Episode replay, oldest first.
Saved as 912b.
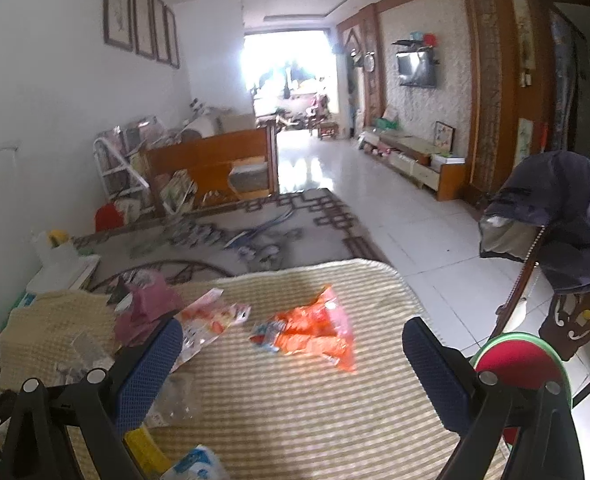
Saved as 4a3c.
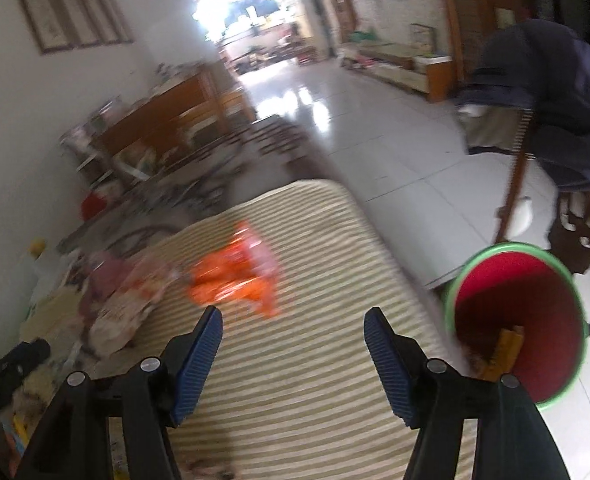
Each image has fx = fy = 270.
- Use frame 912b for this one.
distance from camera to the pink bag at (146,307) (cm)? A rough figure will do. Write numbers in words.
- thirty-three centimetres
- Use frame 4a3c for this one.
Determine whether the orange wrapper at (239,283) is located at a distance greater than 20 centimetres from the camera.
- yes
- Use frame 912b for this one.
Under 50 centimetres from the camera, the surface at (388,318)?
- yes
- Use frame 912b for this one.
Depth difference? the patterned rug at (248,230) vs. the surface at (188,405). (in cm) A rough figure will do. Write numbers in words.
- thirty-five centimetres
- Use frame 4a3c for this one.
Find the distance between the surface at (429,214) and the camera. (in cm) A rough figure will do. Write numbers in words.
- one hundred twenty-four centimetres
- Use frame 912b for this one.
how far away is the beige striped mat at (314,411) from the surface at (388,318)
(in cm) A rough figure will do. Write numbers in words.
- seventeen centimetres
